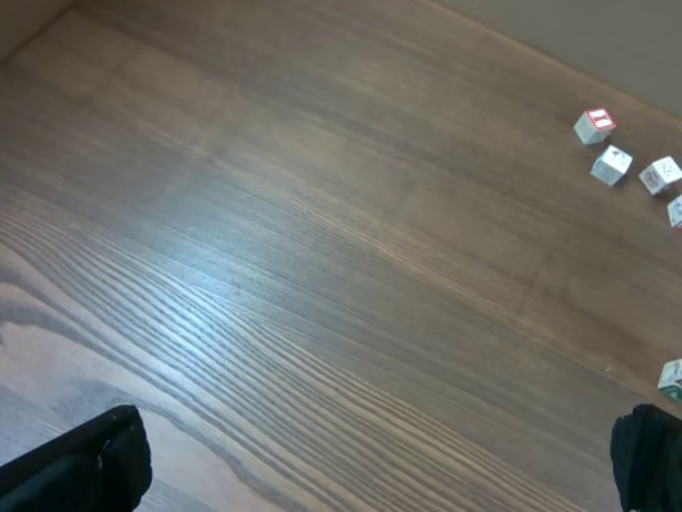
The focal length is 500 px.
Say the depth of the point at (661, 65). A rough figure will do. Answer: 59 cm
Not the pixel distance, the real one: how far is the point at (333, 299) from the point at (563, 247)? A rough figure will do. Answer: 26 cm
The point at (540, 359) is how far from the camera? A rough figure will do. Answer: 48 cm
